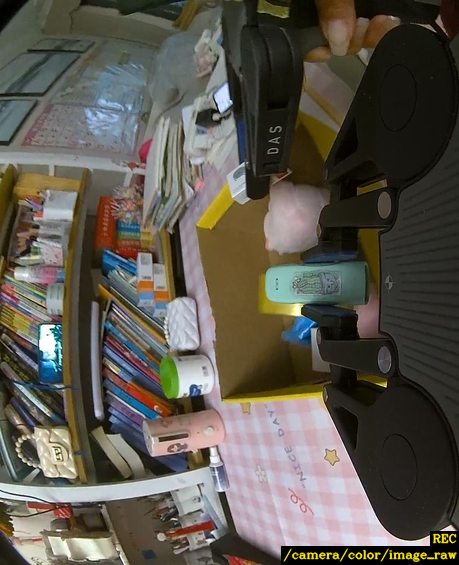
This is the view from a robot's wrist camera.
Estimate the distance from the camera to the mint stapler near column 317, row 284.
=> About 144 mm.
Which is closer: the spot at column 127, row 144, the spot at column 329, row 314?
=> Closer: the spot at column 329, row 314
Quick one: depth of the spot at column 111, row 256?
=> About 752 mm.
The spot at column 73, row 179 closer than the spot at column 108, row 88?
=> Yes
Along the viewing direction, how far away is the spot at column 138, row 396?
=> About 609 mm from the camera.
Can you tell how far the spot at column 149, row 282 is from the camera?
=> It's 722 mm away.
